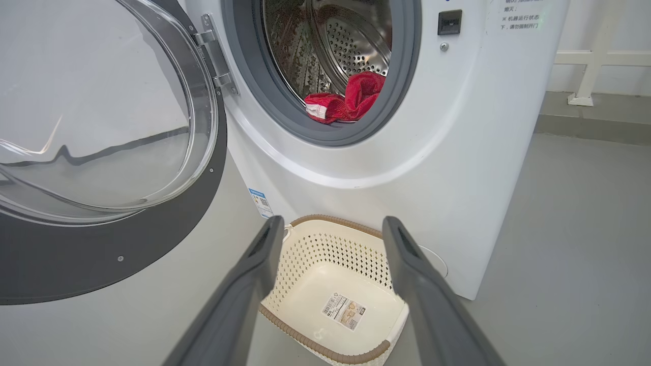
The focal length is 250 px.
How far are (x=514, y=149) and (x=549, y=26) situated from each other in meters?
0.121

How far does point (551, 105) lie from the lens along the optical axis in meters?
0.856

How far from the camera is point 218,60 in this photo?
1.540ft

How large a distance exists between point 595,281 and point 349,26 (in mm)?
758

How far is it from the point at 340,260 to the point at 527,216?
47.7cm

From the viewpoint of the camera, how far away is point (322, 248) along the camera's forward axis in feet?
1.932

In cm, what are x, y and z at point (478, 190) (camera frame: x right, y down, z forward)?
(20.1, 1.3, 32.5)

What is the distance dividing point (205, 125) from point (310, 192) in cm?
24.7

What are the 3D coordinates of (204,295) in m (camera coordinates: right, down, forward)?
(-0.295, 0.279, 0.603)

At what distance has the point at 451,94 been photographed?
0.950 ft

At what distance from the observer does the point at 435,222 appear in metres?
0.399

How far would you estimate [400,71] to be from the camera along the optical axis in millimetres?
309

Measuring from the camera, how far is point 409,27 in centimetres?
27.6

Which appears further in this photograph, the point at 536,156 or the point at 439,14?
the point at 536,156

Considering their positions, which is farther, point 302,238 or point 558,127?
point 558,127

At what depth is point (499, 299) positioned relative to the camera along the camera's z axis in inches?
18.48

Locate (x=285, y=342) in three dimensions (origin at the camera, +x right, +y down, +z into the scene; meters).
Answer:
(-0.077, 0.314, 0.478)

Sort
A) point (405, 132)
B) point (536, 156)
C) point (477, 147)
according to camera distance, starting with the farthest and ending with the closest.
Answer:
point (536, 156)
point (405, 132)
point (477, 147)

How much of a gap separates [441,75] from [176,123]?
434 mm

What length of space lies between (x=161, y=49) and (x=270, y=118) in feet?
0.689

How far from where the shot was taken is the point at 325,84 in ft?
2.100

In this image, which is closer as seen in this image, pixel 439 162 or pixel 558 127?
pixel 439 162

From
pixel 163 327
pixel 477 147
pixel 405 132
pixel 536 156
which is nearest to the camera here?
pixel 477 147
